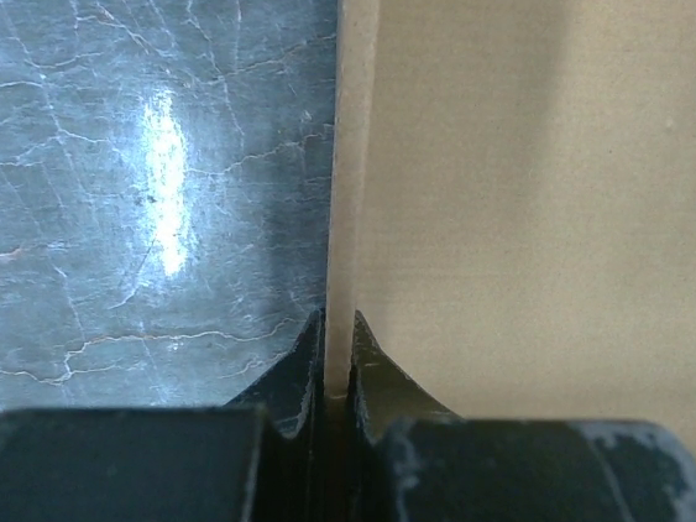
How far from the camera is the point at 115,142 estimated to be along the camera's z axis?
13.2 centimetres

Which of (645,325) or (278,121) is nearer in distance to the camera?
(278,121)

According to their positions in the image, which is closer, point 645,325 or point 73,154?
point 73,154

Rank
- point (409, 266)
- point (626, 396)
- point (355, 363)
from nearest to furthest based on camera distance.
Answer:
point (355, 363) → point (409, 266) → point (626, 396)

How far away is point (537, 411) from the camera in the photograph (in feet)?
0.577

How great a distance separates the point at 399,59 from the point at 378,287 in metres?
0.067

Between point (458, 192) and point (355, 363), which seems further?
point (458, 192)

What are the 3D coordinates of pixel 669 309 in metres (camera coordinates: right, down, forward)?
(0.112, 0.017, 0.168)

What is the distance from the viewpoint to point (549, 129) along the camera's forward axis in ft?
0.468

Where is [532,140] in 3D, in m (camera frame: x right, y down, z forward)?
(0.054, -0.036, 0.143)

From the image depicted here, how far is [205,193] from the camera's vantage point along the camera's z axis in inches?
5.49

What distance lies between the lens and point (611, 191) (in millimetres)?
151

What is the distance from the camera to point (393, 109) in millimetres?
136

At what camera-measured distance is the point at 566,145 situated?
0.475ft

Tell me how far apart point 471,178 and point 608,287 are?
0.063m

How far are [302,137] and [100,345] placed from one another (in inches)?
3.53

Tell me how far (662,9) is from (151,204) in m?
0.155

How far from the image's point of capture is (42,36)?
12.2cm

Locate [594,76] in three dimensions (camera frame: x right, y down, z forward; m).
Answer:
(0.071, -0.053, 0.139)

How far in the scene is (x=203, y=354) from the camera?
155 mm

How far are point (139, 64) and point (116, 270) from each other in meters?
0.059

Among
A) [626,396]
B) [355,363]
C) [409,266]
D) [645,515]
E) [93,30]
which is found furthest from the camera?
[626,396]
